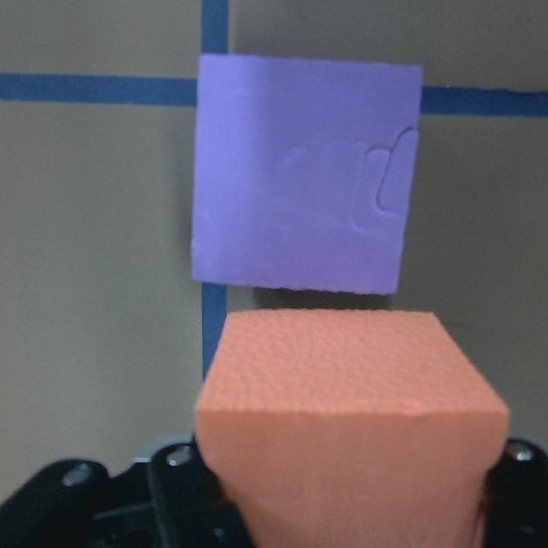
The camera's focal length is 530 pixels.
- Give me the range from the camera to the purple block @ <308, 171>.
- About 0.142 m
- Does the purple block @ <308, 171> stretch wider than 0.032 m?
- Yes
- Estimate the camera's range to the orange block @ <354, 400>.
- About 0.106 m
- What's the camera's distance to the blue tape crossing @ <175, 91>?
- About 0.196 m
- How far apart are the orange block @ <354, 400> and the blue tape crossing @ <175, 91> in real space, point to point?
- About 0.141 m
